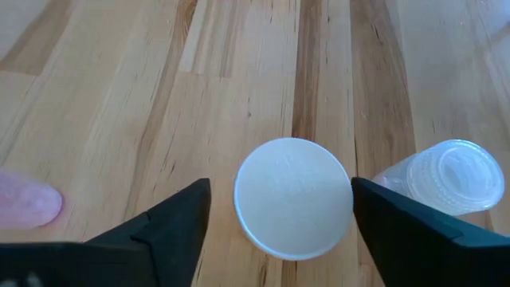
<question>Which is horizontally closer to the left edge of the image, the white cap at <292, 190> or the pink bottle at <30, 199>?</question>
<answer>the pink bottle</answer>
<question>To separate the white cap at <292, 190> from the pink bottle at <30, 199> by inserting the gripper between them, on which side of the white cap at <292, 190> does it enter in the image, left or right?</question>
<answer>left</answer>
